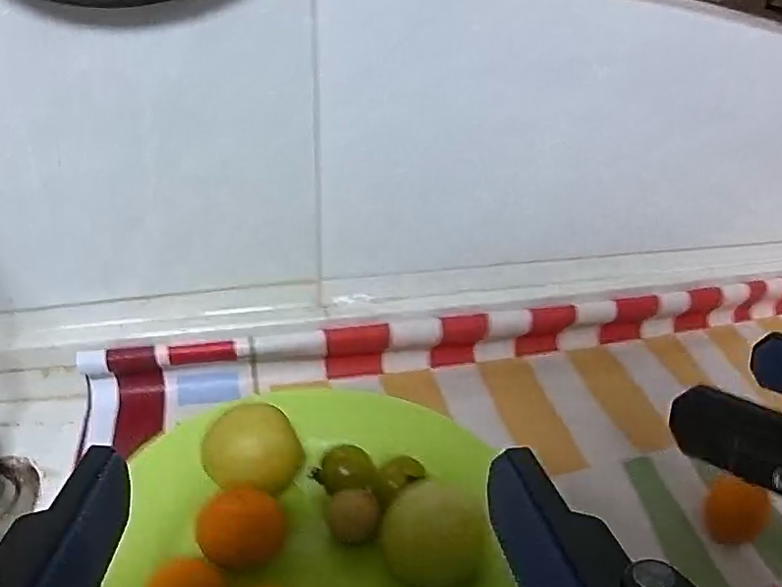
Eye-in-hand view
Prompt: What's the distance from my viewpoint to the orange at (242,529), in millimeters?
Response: 251

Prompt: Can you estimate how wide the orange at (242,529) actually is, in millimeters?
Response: 41

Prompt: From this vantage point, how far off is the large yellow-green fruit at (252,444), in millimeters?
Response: 280

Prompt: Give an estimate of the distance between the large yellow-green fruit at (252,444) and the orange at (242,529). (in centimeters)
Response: 4.4

